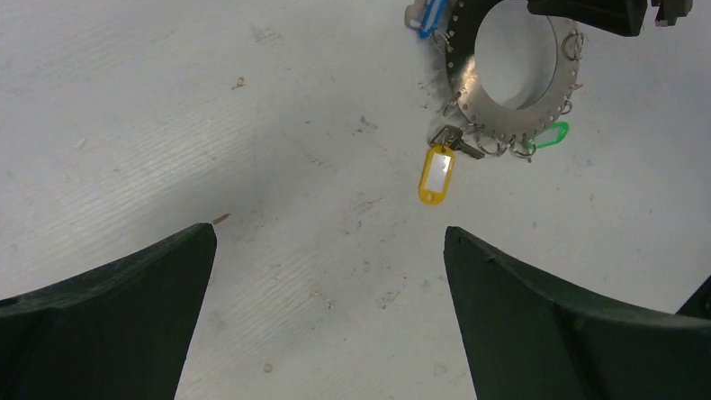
Between the yellow-tagged key @ (436,175) and the green tag @ (552,135), which has the smaller pixel column number, counting from the image's left edge: the yellow-tagged key @ (436,175) or the green tag @ (552,135)? Format: JSON -> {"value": "the yellow-tagged key"}
Interpolating halfway from the green tag @ (552,135) toward the yellow-tagged key @ (436,175), is the new point to the left or right of where you started? Format: JSON -> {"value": "left"}
